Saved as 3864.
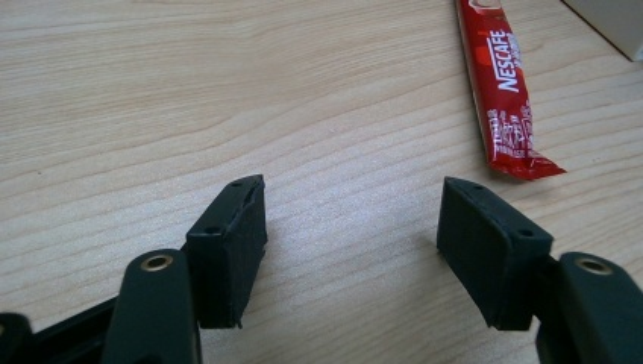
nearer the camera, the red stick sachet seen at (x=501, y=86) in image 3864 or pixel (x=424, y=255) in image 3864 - pixel (x=424, y=255) in image 3864
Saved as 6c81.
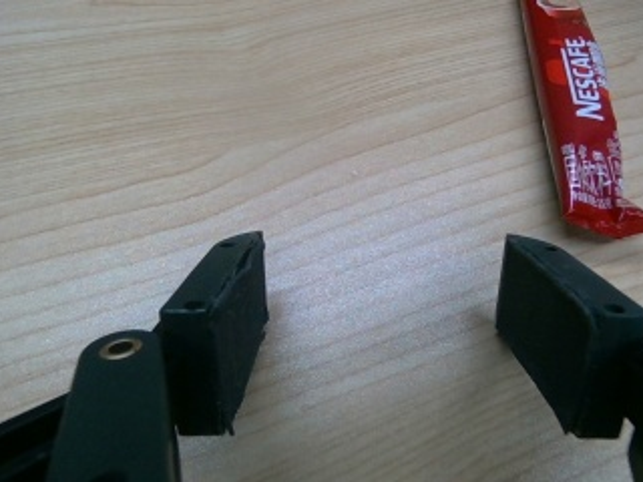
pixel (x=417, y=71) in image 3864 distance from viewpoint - 153 mm
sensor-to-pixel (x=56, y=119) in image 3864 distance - 132 mm
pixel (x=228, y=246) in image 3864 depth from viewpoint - 66 mm
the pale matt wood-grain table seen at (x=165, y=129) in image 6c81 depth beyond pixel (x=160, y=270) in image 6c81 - 25 mm
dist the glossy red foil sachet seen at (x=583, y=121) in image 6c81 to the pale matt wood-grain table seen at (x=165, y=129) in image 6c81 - 129 mm
